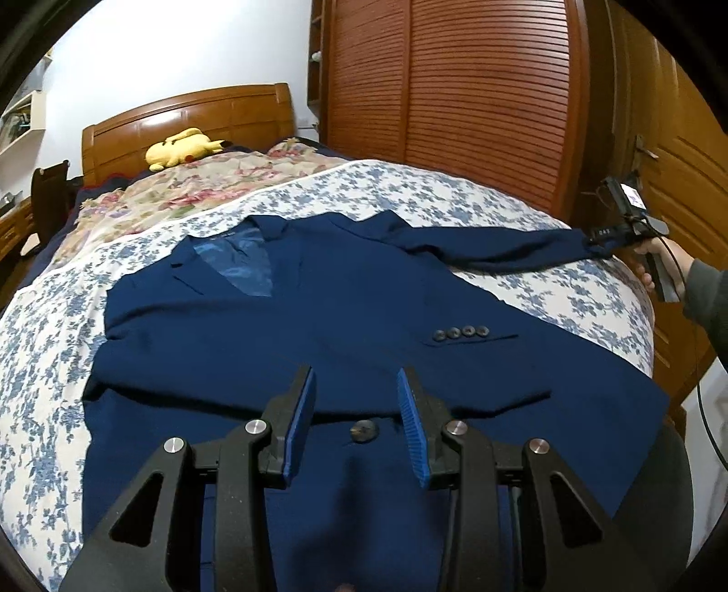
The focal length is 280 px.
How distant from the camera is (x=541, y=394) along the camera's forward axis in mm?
191

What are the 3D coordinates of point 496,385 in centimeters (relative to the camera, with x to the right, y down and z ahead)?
(11.3, 6.4, 20.5)

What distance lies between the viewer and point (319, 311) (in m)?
0.292

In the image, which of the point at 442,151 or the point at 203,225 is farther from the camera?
the point at 442,151

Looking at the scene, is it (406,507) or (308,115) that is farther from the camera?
(308,115)

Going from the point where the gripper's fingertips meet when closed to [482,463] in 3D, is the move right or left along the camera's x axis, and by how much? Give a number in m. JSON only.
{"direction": "right", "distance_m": 0.032}

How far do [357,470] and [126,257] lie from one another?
0.566 metres

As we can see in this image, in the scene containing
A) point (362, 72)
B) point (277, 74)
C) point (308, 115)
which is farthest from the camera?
point (308, 115)

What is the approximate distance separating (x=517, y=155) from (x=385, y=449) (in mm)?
833

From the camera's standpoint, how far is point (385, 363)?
0.228 metres

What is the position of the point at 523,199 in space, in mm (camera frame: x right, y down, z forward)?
(481, -315, 679)

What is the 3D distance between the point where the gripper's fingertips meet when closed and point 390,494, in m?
0.074

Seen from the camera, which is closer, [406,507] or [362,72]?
[406,507]

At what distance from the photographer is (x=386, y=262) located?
0.368 meters

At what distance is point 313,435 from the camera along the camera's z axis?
6.69 inches

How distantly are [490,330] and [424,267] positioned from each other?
0.444 feet

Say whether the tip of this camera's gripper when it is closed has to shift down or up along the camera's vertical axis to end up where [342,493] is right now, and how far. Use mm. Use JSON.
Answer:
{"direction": "down", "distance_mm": 72}

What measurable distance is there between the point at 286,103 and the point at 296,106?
4.05 inches

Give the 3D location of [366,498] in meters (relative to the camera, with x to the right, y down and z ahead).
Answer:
(0.005, 0.108, 0.133)

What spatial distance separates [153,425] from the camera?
0.160 meters

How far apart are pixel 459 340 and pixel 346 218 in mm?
315

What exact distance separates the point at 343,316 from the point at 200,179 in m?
1.099

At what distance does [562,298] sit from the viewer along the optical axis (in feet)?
1.028

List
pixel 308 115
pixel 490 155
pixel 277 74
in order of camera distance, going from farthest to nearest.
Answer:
pixel 308 115 → pixel 277 74 → pixel 490 155

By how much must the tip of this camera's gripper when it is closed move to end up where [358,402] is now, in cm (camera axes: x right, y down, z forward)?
(0.0, 3.4, 6.3)

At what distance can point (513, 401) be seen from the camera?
19.0 cm

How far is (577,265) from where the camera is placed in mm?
365
